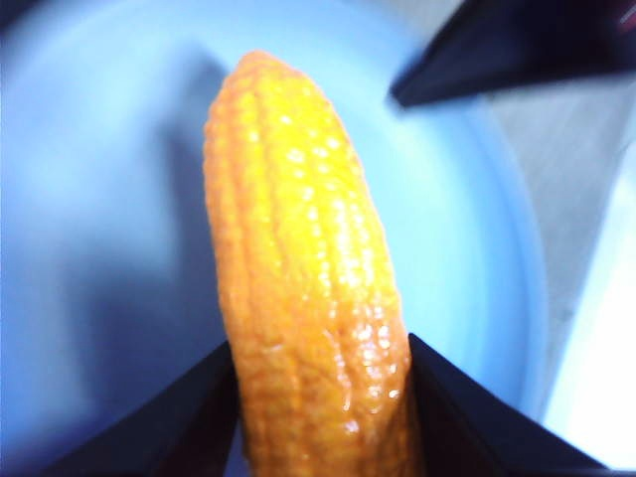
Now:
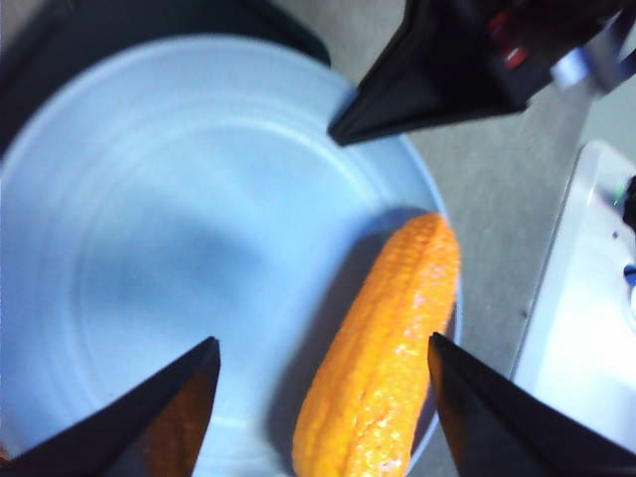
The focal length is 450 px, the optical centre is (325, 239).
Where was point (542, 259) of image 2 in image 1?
[585, 258]
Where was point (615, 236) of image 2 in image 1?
out of view
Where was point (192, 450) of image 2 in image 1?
on the gripper
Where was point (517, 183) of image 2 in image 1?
[562, 174]
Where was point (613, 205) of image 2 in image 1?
out of view
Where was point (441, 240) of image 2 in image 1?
moved
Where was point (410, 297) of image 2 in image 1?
moved
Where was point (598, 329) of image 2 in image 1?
out of view
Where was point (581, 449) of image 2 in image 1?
on the gripper
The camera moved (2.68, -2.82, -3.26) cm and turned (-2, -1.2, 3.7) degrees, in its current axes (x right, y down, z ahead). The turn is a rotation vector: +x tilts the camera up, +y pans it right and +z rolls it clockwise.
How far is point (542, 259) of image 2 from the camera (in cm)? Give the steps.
Same point in image 1: (585, 258)
Lens distortion: small
Corrected for the turn = (585, 258) rotated by (2, 1.2, -3.7) degrees = (598, 225)
Shift in x = 598 − 542 = 56 px
Pixels from centre = 598 − 325 = 273 px
Depth = (focal length × move right − pixels from centre × move ahead) / shift = (450 × 2.68 − 273 × (-3.26)) / 56 = (1206 − (-889.98)) / 56 = 2095.98 / 56 = 37.4 cm
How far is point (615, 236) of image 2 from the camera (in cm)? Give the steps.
Same point in image 1: out of view, so can't triangulate
Estimated depth ≈ 40.8 cm
